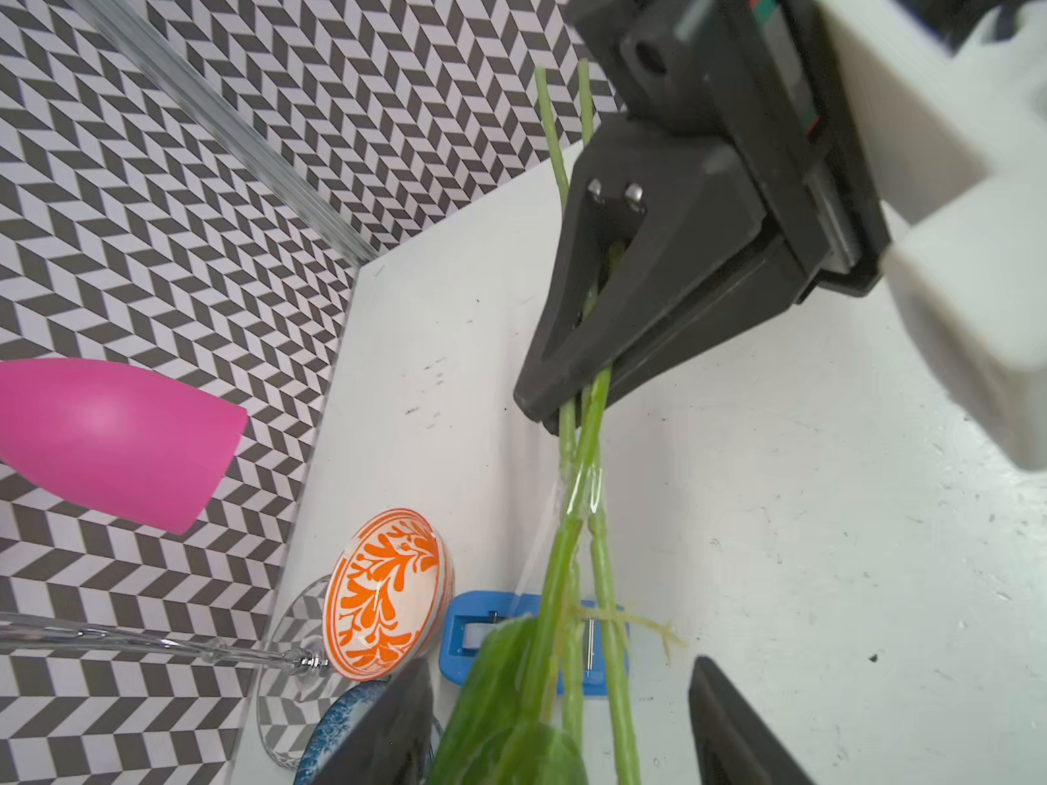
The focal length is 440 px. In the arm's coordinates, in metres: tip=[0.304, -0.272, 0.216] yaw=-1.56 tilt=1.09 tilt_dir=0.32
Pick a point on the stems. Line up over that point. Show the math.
Stems: pixel (582, 473)
Going straight down, the gripper lands at: (543, 669)
Offset right in the picture ≈ 0.011 m
Offset up in the picture ≈ 0.041 m
Picture right, in the arm's axes = (cos(yaw), sin(yaw)) = (cos(-1.56), sin(-1.56)) = (0.011, -1.000)
Picture up, in the arm's axes = (-sin(yaw), cos(yaw)) = (1.000, 0.011)
Move = offset right × picture right + offset up × picture up = 0.011 × (0.011, -1.000) + 0.041 × (1.000, 0.011) = (0.041, -0.011) m
Target = tip + move = (0.304, -0.272) + (0.041, -0.011) = (0.345, -0.283) m
Length of the move = √(0.041² + (-0.011)²) = 0.042 m
Lined up before the move (within 0.02 m)? 0.042 ≥ 0.02, so no
